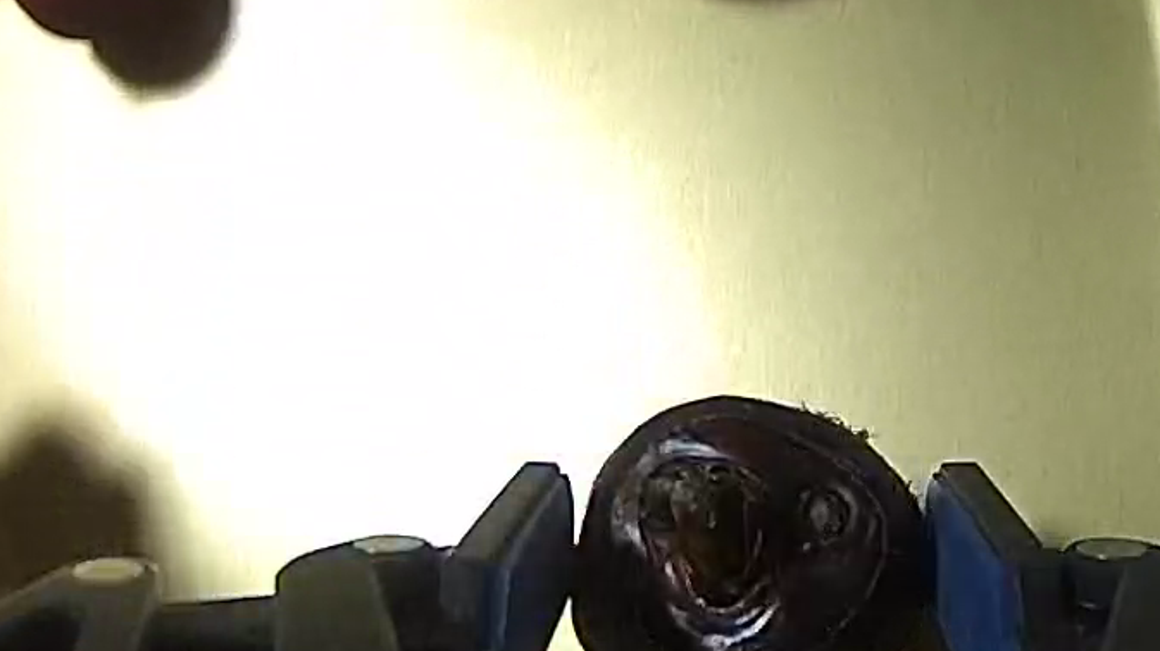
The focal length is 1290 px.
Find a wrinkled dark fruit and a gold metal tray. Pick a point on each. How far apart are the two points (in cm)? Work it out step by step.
Wrinkled dark fruit: pixel (750, 558), depth ≈ 12.7 cm
Gold metal tray: pixel (502, 178), depth ≈ 21.9 cm
Gap across the image ≈ 5.8 cm
Depth gap = 21.9 - 12.7 = 9.2 cm
Straight-line distance = √(gap across the image² + depth gap²) = √(5.8² + 9.2²) = 10.9 cm
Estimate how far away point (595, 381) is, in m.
0.205
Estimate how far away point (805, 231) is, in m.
0.206
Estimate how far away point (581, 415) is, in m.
0.203
